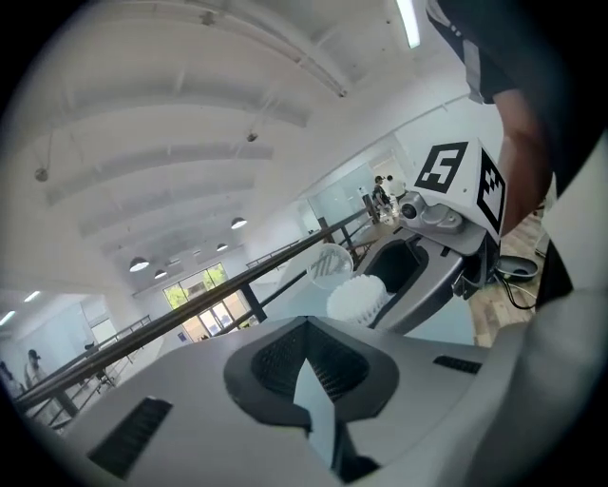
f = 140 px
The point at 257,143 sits 3.28m from the camera.
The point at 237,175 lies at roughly 4.06m from the camera.
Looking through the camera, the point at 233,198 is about 4.94m away.
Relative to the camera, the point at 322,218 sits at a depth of 4.16m.
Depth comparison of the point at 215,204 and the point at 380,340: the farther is the point at 215,204.
